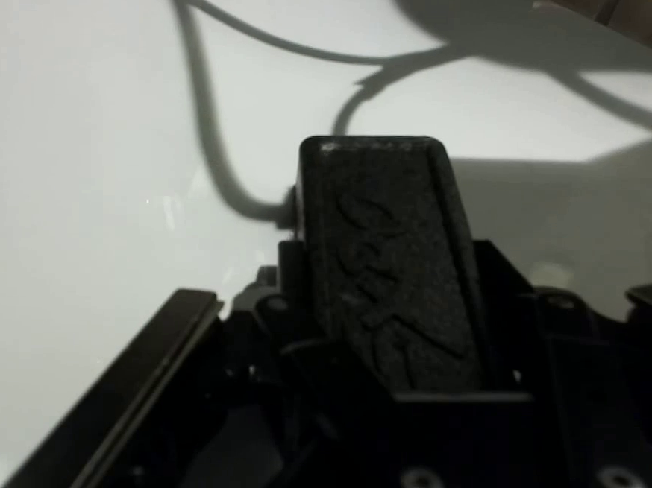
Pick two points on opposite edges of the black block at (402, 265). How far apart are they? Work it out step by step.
Actual size ≈ 4.6 cm
Opposite edges: (311, 290), (472, 247)
Apparent size = √((472 - 311)² + (290 - 247)²) = 167 px
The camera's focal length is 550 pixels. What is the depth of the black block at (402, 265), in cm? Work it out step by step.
Depth = focal length × actual size / apparent size = 550 × 4.6 / 167 = 15.1 cm
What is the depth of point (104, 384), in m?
0.095
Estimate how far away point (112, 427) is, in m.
0.086
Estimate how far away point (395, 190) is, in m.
0.163
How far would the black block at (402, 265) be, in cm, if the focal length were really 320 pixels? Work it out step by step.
Depth = focal length × actual size / apparent size = 320 × 4.6 / 167 = 8.8 cm
